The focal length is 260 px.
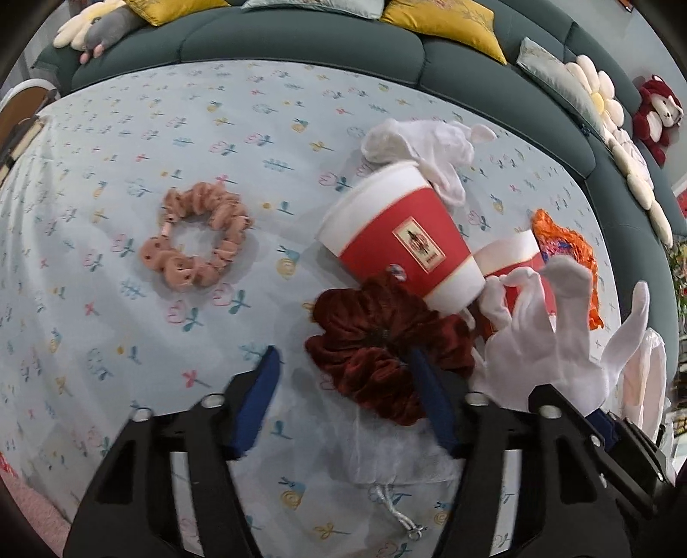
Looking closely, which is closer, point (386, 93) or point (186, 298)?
point (186, 298)

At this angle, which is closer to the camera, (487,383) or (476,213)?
(487,383)

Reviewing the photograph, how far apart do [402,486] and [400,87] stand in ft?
1.287

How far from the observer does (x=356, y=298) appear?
12.5cm

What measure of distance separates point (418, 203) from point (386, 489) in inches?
6.51

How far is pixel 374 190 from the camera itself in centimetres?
13.5

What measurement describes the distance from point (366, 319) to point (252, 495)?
0.118m

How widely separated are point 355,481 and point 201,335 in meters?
0.119

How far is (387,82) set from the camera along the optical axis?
0.263 m

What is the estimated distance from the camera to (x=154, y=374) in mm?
116

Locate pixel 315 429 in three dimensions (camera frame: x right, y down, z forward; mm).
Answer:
(-15, 80, 124)

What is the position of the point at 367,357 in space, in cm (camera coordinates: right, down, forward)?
(1.0, 3.6, 11.7)

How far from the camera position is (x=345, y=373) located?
11.6cm

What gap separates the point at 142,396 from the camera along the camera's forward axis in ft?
0.357

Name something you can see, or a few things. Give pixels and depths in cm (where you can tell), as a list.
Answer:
- pink scrunchie (193,241): 14.9 cm
- white mesh drawstring bag (387,464)
- cloth (129,150)
- crumpled white glove (421,150): 16.9 cm
- dark red scrunchie (378,344): 12.1 cm

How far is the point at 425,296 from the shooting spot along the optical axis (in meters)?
0.131

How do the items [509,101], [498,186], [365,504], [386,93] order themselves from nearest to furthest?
[365,504] < [498,186] < [386,93] < [509,101]

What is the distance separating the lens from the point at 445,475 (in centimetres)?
12.2
